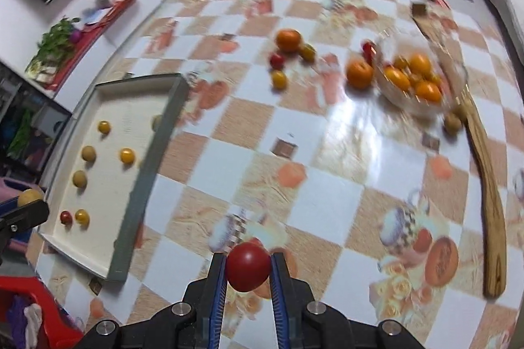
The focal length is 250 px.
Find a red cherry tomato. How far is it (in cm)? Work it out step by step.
Position in the image: (249, 261)
Edge pixels: (234, 247), (260, 285)
Span in pixels = √((260 - 234)² + (285 - 247)²) = 46 px
True span ≈ 2.2 cm
Distance = focal length × true span / span in pixels = 250 × 2.2 / 46 = 12.0 cm
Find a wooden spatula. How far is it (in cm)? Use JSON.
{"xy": [428, 31], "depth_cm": 25.8}
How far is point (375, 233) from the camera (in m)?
0.220
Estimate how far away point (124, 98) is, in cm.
37.6
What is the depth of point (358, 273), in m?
0.214
